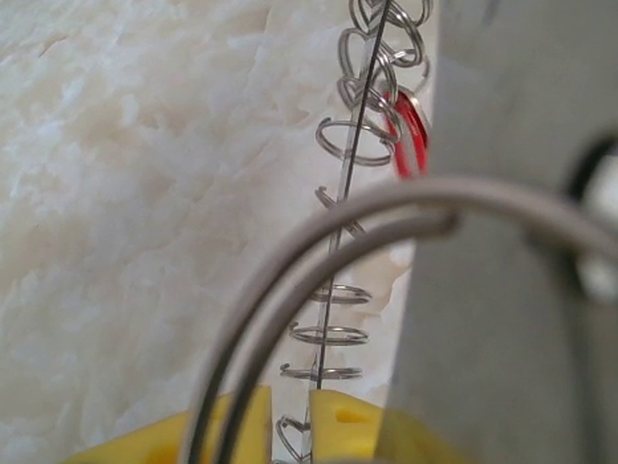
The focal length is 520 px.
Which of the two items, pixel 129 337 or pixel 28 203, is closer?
pixel 129 337

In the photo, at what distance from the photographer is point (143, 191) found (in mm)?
326

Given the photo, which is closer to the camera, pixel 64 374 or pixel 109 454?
pixel 109 454

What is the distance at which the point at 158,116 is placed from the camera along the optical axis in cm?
34.2

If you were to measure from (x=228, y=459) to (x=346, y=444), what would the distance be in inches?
0.64

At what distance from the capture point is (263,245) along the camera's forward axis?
0.964ft

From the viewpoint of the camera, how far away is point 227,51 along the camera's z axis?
345mm

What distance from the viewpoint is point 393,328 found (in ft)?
0.863

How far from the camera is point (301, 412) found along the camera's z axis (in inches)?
3.13

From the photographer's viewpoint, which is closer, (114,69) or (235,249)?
(235,249)

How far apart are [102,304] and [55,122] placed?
0.146 m

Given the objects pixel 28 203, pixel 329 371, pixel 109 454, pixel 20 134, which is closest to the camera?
pixel 109 454

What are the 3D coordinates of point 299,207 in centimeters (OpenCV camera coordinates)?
(-0.6, -1.4, 29.6)

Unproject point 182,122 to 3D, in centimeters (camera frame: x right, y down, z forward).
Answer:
(-8.2, -7.1, 33.5)

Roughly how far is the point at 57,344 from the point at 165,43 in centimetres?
21.4

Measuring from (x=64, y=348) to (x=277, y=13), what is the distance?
25.2 cm

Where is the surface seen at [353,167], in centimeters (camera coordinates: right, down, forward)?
(2.5, -3.6, 29.3)

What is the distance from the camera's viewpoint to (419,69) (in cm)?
29.5

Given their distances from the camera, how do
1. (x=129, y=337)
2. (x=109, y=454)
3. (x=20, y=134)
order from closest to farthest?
(x=109, y=454) → (x=129, y=337) → (x=20, y=134)

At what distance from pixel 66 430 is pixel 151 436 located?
25.9 cm

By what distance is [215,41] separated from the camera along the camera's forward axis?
350 mm

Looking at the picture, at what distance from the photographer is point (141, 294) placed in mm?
304

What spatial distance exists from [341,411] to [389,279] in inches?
7.57
